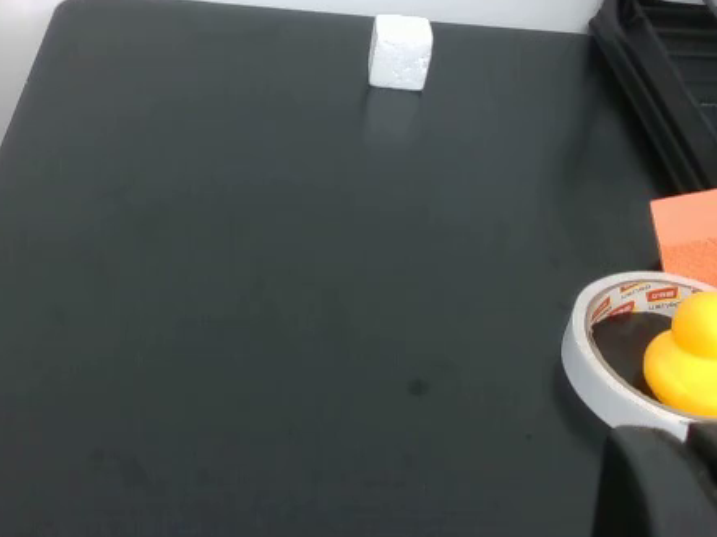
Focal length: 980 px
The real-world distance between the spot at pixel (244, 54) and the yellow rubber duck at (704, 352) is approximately 337 mm.
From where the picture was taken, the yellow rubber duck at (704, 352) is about 426 mm away.
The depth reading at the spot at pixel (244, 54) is 618 mm.
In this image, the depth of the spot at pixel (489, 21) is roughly 716 mm.
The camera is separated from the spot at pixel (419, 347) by 436 mm.
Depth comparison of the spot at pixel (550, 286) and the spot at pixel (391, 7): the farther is the spot at pixel (391, 7).
